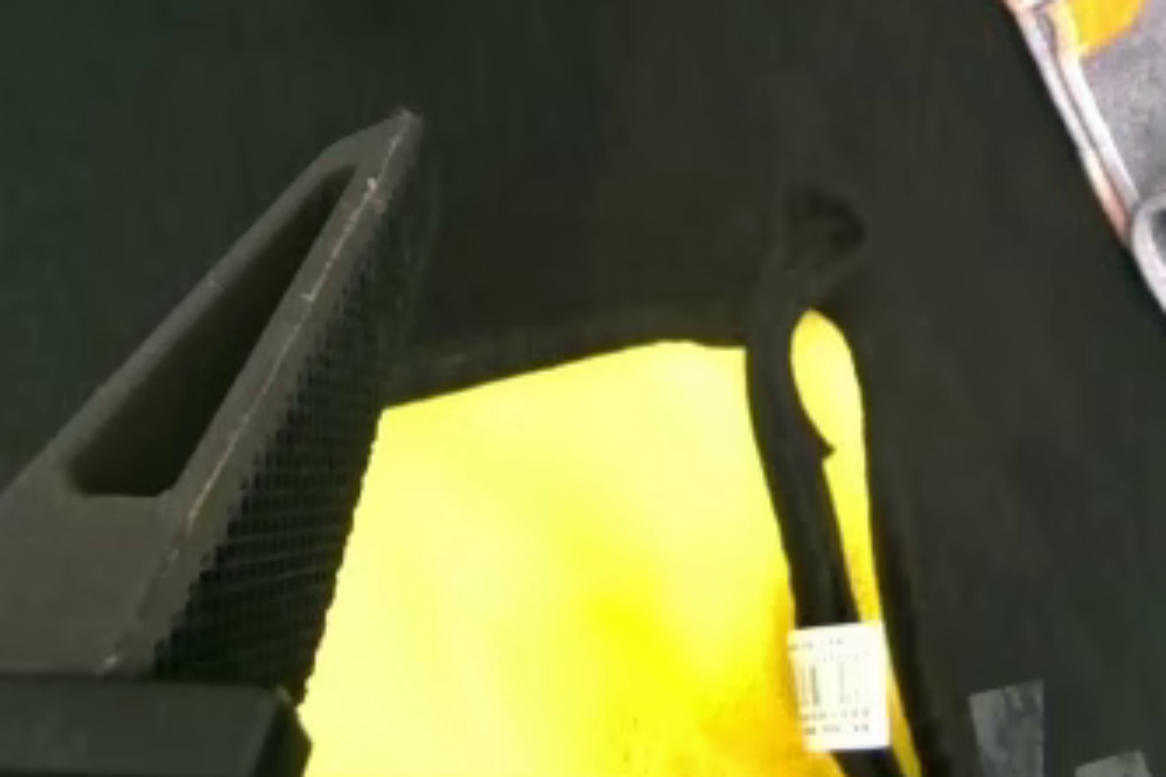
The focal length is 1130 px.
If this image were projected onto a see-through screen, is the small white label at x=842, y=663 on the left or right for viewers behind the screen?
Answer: left
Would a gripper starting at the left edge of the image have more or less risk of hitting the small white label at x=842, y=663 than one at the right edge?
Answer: less
